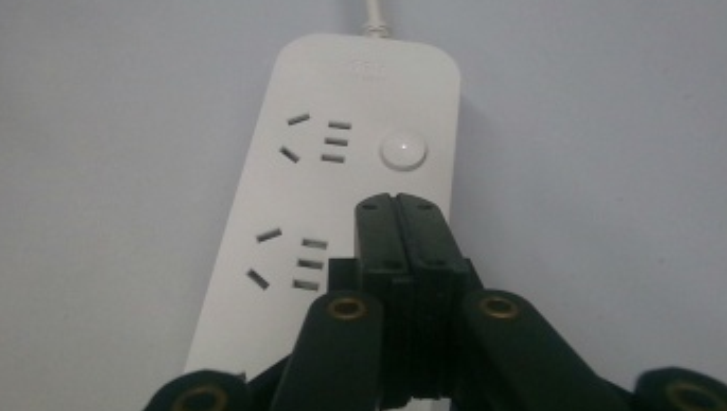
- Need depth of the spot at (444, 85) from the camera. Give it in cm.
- Depth: 15.9 centimetres.
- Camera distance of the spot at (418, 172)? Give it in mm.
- About 145 millimetres from the camera.
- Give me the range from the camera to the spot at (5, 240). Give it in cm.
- 16.8 centimetres.
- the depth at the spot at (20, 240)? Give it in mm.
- The spot at (20, 240) sits about 168 millimetres away.
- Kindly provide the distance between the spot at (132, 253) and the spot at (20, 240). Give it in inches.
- It comes to 1.8 inches.
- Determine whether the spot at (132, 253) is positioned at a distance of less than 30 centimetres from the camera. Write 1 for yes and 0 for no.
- 1
